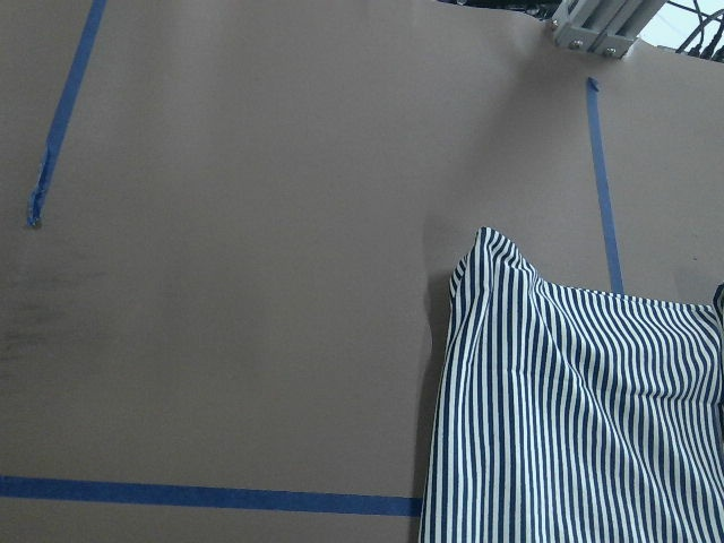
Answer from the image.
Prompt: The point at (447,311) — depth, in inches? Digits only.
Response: 14.0

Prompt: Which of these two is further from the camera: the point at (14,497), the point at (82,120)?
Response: point at (82,120)

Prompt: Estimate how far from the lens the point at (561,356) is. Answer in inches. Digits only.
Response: 13.7

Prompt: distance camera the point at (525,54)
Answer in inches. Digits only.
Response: 17.8

